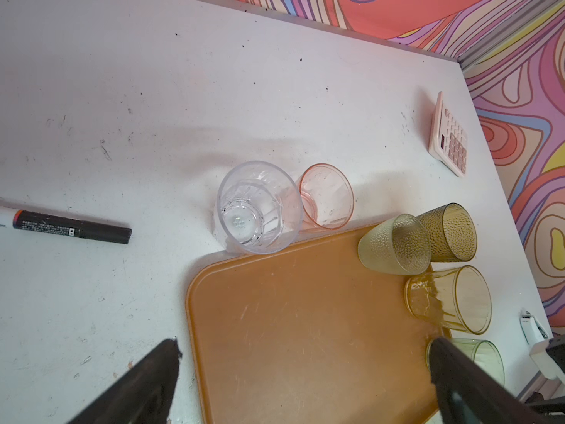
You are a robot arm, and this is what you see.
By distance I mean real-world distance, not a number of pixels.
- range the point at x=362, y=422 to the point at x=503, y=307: 402 mm
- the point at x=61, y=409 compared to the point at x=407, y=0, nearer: The point at x=61, y=409
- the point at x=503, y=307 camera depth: 502 mm
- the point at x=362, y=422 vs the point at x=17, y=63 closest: The point at x=17, y=63
